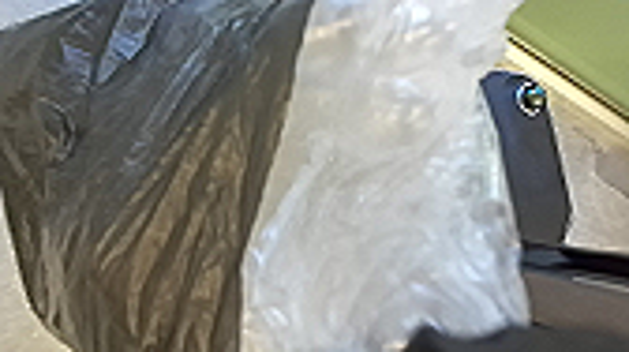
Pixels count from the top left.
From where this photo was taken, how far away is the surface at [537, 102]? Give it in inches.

23.0 in

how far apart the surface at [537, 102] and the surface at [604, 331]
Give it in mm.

495 mm

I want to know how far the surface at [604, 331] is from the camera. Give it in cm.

19.6 cm

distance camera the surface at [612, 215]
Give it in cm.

101.5 cm

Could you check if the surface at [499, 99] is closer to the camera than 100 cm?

yes

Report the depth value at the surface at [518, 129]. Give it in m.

0.573 m

